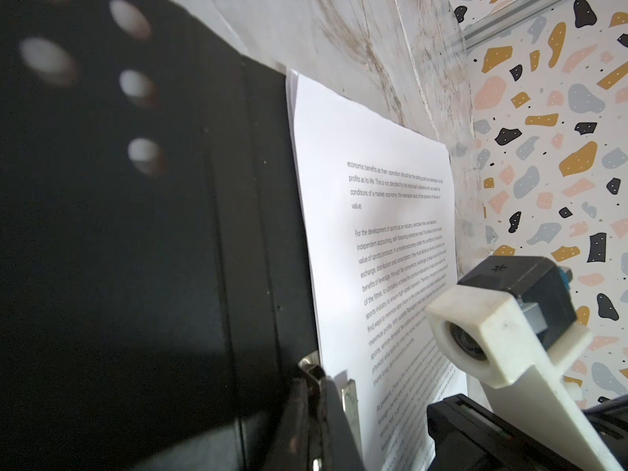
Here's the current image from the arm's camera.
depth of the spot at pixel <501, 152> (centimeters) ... 56.6
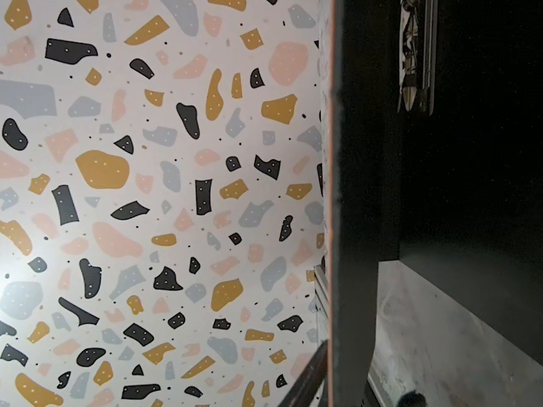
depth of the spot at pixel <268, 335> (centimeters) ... 74.3
